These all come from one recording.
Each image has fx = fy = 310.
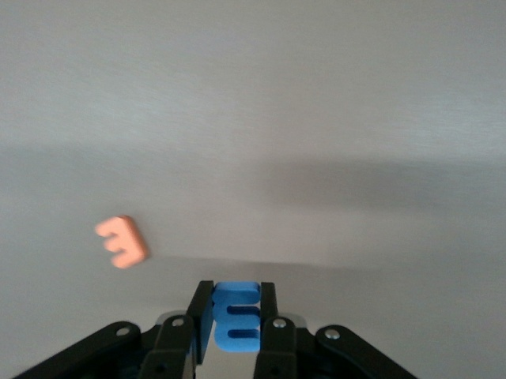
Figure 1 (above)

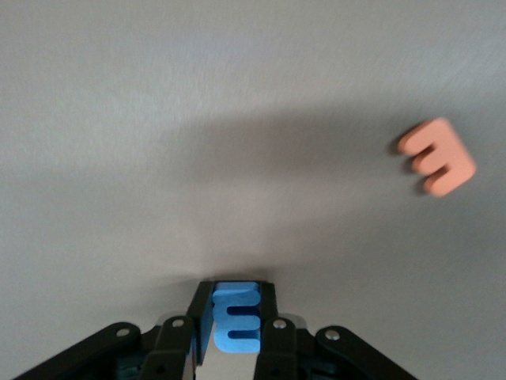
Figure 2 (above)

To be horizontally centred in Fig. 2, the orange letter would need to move left.
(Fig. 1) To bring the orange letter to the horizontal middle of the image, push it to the right.
